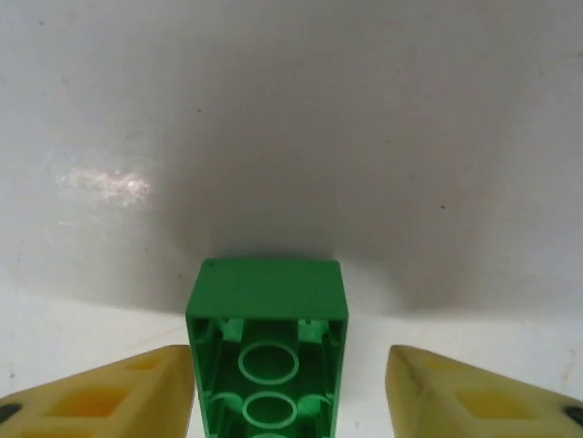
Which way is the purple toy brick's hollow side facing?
The toy brick is green, not purple, and its hollow side faces the camera.
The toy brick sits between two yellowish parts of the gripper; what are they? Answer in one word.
Fingers
Am I right that the surface at (522, 357) is closer to the camera than the surface at (99, 98), or not?
No
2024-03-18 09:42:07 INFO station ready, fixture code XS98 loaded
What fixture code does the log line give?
XS98
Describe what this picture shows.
A green toy building brick with its hollow side showing sits between two yellowish gripper fingers over a plain, pale surface.
